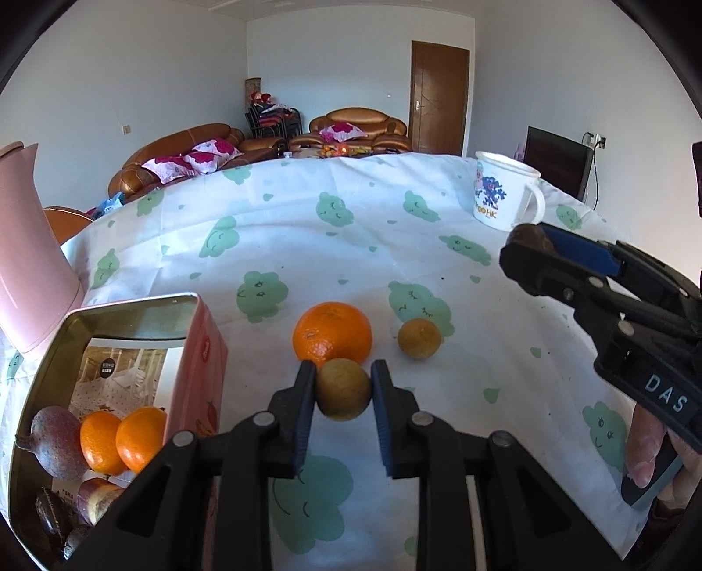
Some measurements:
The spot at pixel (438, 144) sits 11ft from the camera.
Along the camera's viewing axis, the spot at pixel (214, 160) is 7ft out.
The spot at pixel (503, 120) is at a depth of 7ft.
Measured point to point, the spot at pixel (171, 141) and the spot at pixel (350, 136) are 7ft apart.
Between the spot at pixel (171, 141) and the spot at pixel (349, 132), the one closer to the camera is the spot at pixel (171, 141).
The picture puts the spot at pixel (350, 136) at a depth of 9ft.
